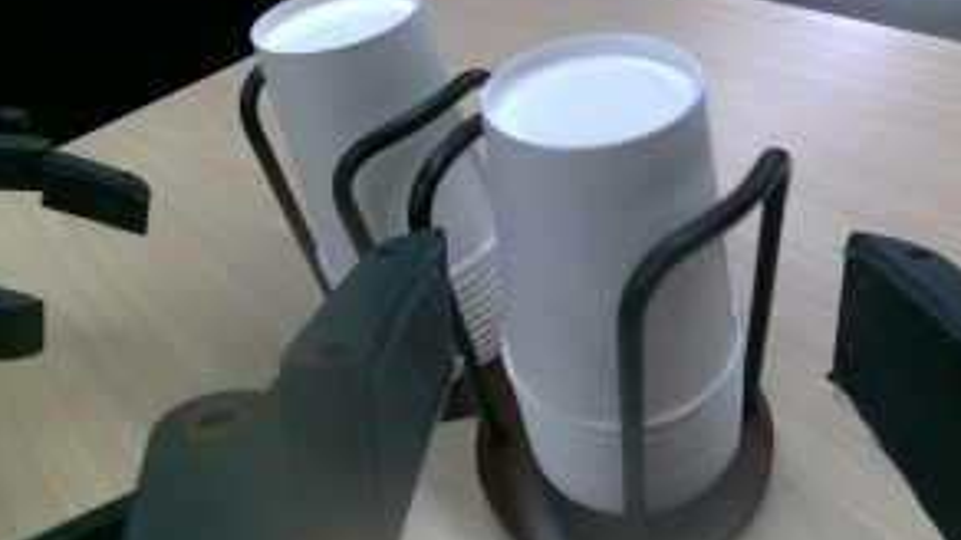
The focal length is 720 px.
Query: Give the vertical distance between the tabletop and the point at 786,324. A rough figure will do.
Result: 0 mm
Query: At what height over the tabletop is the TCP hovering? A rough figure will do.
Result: 157 mm
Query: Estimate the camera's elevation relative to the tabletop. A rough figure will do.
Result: 236 mm
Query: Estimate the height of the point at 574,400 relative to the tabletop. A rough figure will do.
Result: 70 mm
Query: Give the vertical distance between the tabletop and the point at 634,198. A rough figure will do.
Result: 135 mm
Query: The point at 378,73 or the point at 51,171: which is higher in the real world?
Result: The point at 378,73
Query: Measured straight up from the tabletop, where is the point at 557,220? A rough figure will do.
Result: 131 mm
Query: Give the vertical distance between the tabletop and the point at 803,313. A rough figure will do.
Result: 0 mm
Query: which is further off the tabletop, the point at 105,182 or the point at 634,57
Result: The point at 634,57
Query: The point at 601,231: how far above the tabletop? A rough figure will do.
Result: 128 mm
